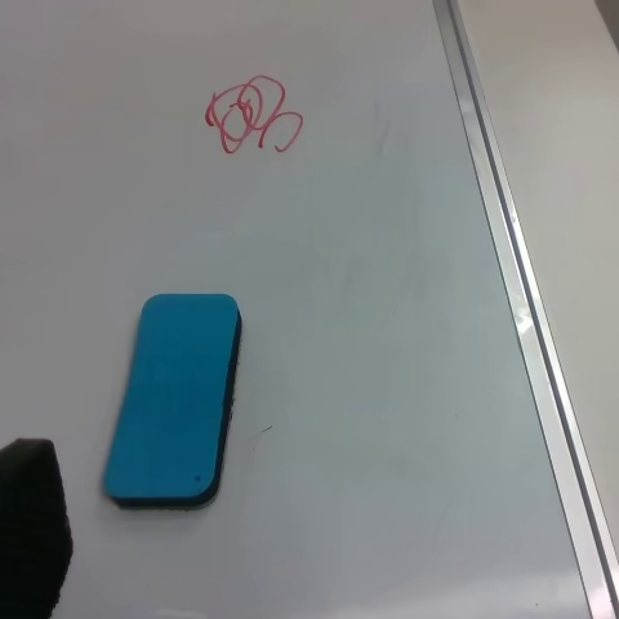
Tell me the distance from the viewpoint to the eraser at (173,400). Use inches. 16.0 in.
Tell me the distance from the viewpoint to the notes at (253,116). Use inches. 22.6 in.
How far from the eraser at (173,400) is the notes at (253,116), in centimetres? 25.3 cm.
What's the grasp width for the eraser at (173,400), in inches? 2.3 in.
